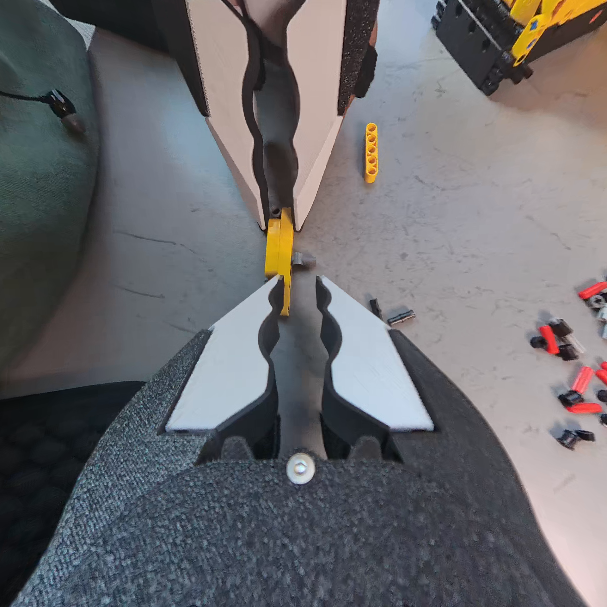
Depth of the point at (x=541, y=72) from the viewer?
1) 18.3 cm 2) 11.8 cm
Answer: 1
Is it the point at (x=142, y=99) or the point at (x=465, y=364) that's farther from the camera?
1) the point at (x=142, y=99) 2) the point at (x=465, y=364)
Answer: 1
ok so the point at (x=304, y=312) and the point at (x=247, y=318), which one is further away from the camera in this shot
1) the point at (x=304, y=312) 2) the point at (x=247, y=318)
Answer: 1
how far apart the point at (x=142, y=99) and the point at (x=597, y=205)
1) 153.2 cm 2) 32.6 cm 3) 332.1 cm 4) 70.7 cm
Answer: 2
